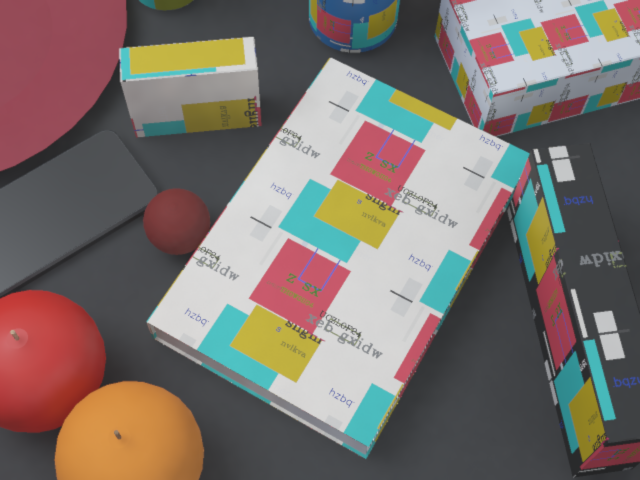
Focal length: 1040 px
How far away from the viewer does the box located at <191, 86> sit? 67.4 cm
Does the book located at <341, 254> fall at a range of less than 33 cm from the camera? no
Is the ball located at <176, 221> or pixel <73, 451> the nearer one? pixel <73, 451>
Pixel <156, 407> is how far from the camera? 56.8 cm
Given pixel <474, 64> and pixel <117, 412>, return the one closer to the camera. pixel <117, 412>
